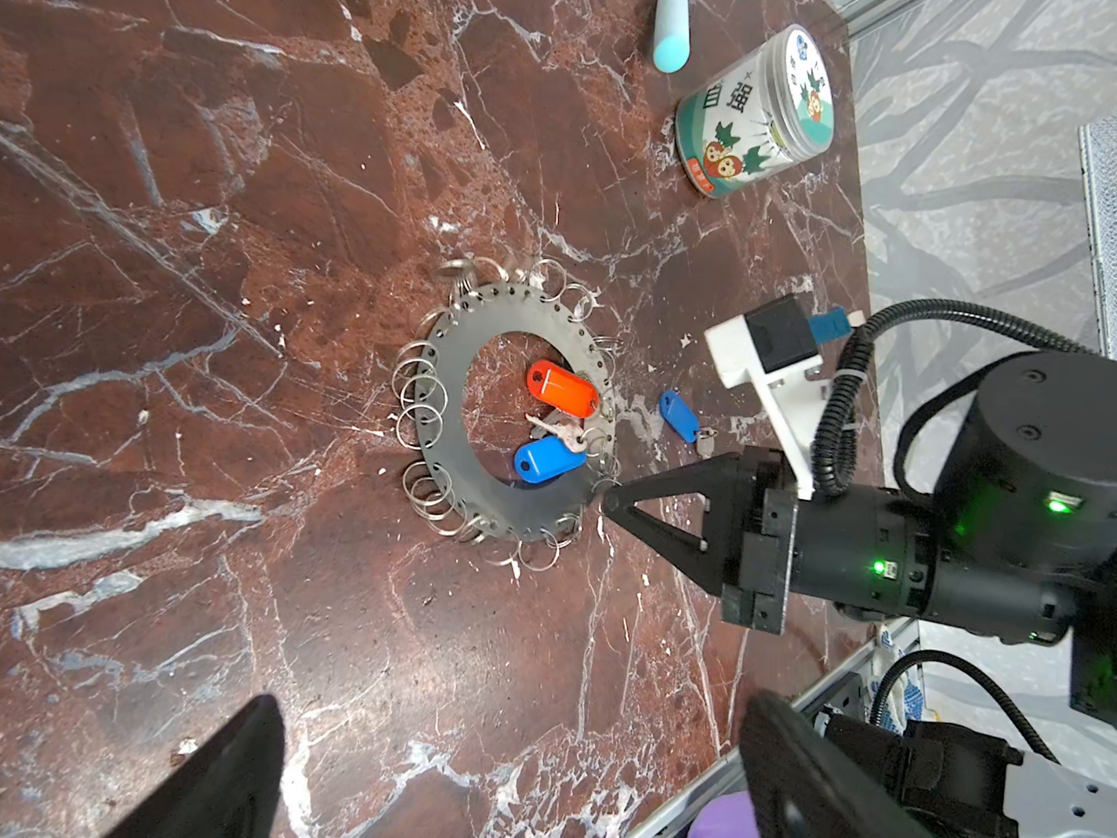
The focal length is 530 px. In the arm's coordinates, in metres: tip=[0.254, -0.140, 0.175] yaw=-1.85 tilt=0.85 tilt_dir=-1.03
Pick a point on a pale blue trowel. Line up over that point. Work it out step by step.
Pale blue trowel: at (671, 21)
Where the gripper would land: (268, 591)
Offset right in the picture ≈ 0.248 m
Offset up in the picture ≈ 0.355 m
Picture right, in the arm's axes = (cos(yaw), sin(yaw)) = (cos(-1.85), sin(-1.85)) = (-0.276, -0.961)
Picture up, in the arm's axes = (-sin(yaw), cos(yaw)) = (0.961, -0.276)
Move = offset right × picture right + offset up × picture up = 0.248 × (-0.276, -0.961) + 0.355 × (0.961, -0.276) = (0.273, -0.336) m
Goal = tip + move = (0.254, -0.140) + (0.273, -0.336) = (0.527, -0.476) m
Distance to move = √(0.273² + (-0.336)²) = 0.433 m
Already lined up (within 0.02 m)? 0.433 ≥ 0.02, so no
